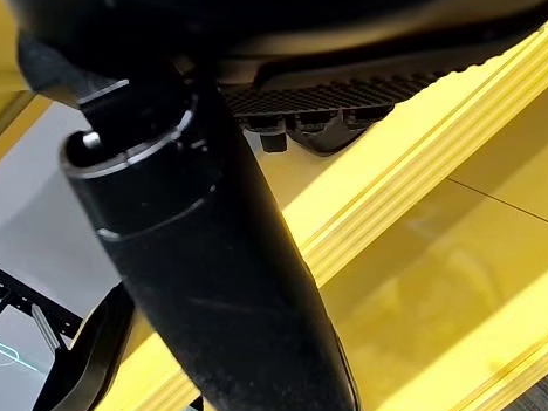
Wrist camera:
point (467, 228) depth from viewpoint: 69 centimetres
depth reading for point (42, 74): 6 centimetres
deeper object, point (323, 367) vs point (502, 63): point (502, 63)
